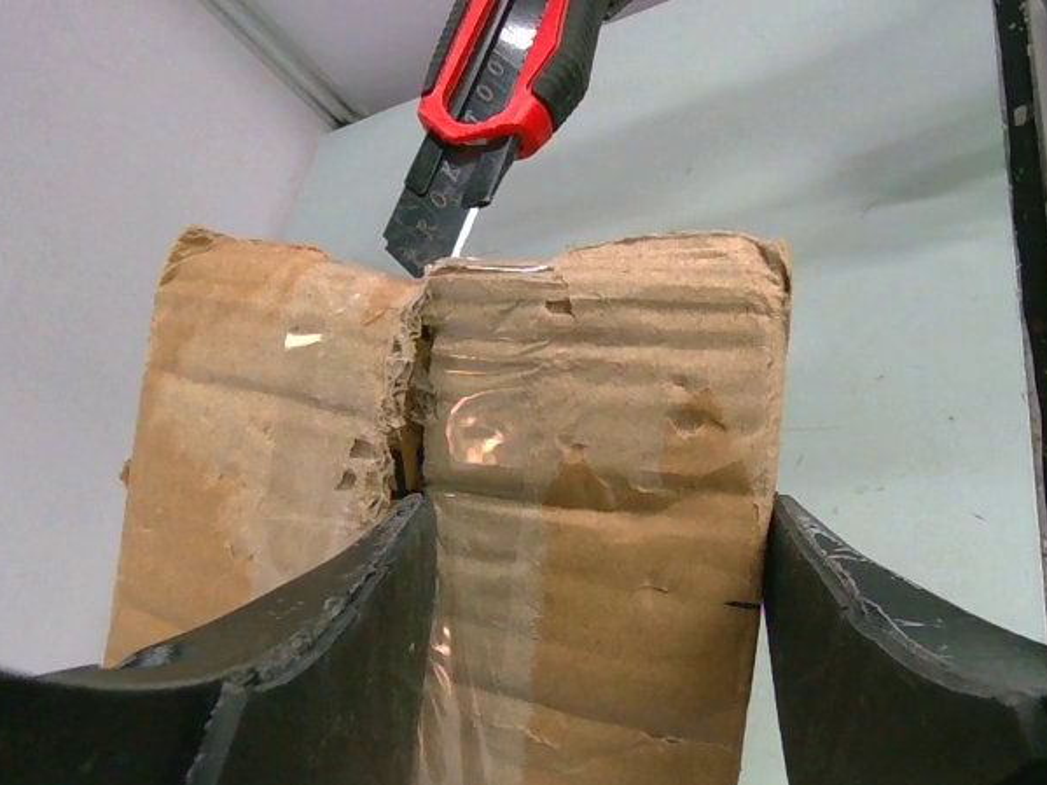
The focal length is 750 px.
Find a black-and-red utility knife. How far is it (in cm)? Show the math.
Position in the image: (511, 60)
Opposite edges: (423, 93), (539, 147)
Span in pixels = sqrt((539 - 423)^2 + (147 - 93)^2) = 128 px
Physical span: about 2.8 cm
Depth = focal length * physical span / span in pixels = 750 * 2.8 / 128 = 16.4 cm
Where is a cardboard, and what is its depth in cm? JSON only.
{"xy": [259, 472], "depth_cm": 14.4}
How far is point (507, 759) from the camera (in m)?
0.132
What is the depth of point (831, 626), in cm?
9.9
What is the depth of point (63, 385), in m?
0.635
